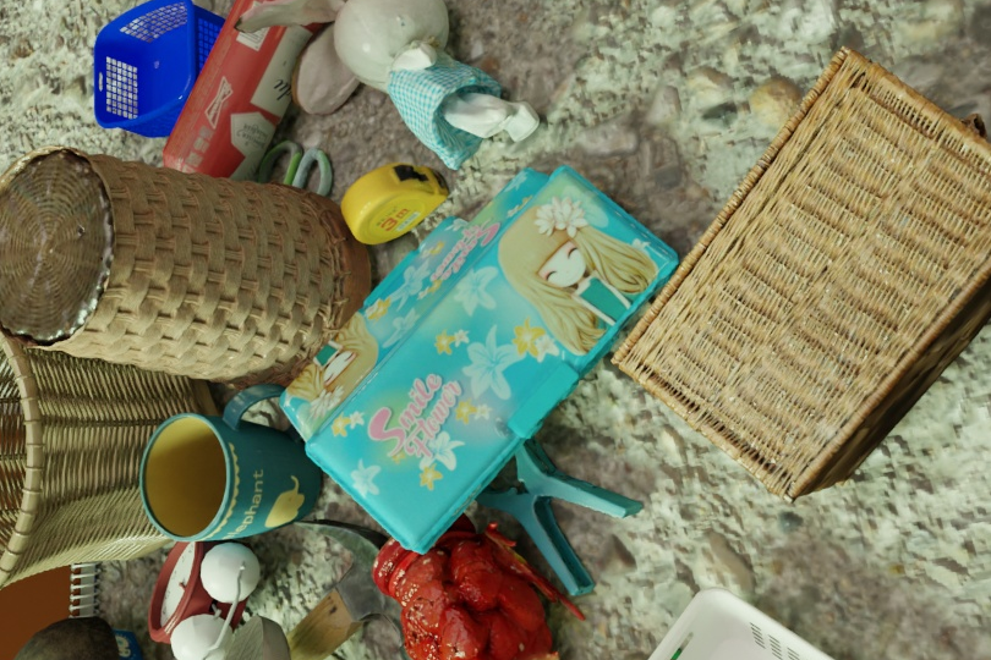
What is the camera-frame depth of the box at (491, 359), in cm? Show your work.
Opposite edges: (611, 199), (361, 507)
Physical size across the view ~ 23.8 cm
Size in pixels = sqrt((611 - 361)**2 + (507 - 199)**2) = 397 px
Focal length ~ 1120 px
Depth = focal length * physical size / size in pixels = 1120 * 23.8 / 397 = 67.1 cm
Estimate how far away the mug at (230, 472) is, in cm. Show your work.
Opposite edges: (142, 504), (303, 444)
Physical size across the view ~ 11.6 cm
Size in pixels = sqrt((303 - 142)**2 + (504 - 444)**2) = 172 px
Depth = focal length * physical size / size in pixels = 1120 * 11.6 / 172 = 75.5 cm
